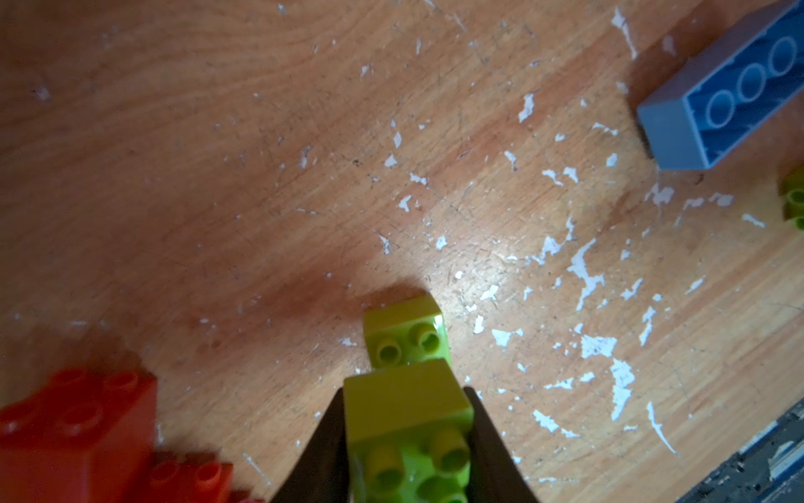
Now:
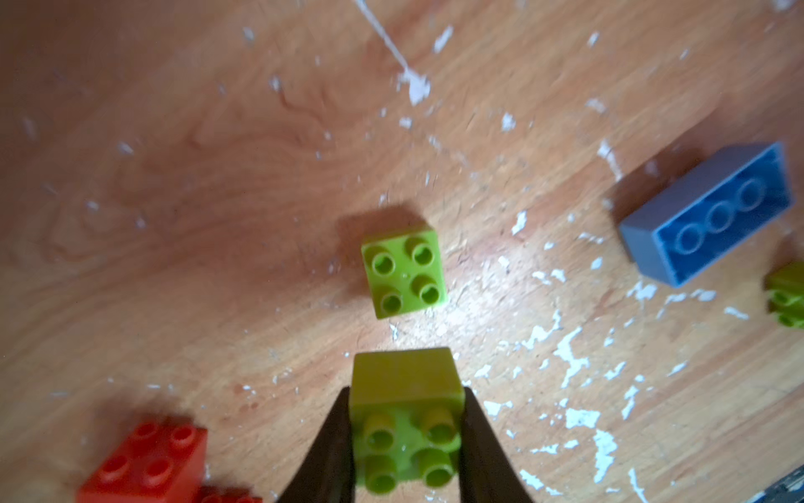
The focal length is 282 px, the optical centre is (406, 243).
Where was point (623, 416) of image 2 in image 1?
[641, 342]
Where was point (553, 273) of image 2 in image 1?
[565, 171]
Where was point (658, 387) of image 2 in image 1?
[676, 307]
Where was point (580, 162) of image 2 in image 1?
[593, 34]
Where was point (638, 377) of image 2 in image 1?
[656, 297]
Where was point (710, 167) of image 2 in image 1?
[736, 34]
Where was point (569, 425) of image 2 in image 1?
[585, 355]
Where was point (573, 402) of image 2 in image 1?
[588, 327]
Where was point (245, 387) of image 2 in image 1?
[202, 321]
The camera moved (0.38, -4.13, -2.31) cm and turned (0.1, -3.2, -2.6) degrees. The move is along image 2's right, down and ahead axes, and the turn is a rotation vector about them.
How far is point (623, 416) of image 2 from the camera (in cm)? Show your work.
Match in image 1: (641, 342)
Lens distortion: small, but non-square pixels can throw off triangulation
Depth by eye ≈ 17.3 cm
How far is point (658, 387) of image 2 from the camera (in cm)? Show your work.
Match in image 1: (676, 307)
Lens distortion: small, but non-square pixels can throw off triangulation
Depth by eye ≈ 17.1 cm
